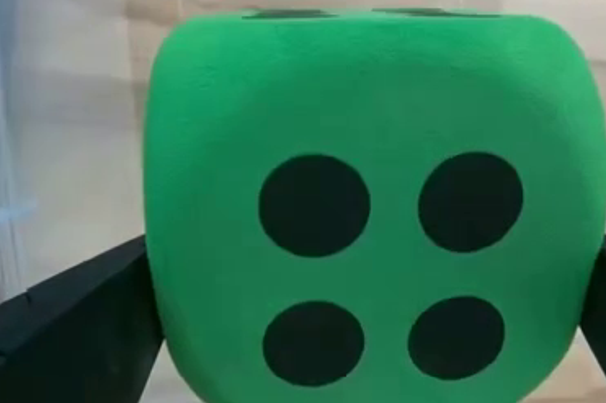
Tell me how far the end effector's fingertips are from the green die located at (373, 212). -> about 0.030 m
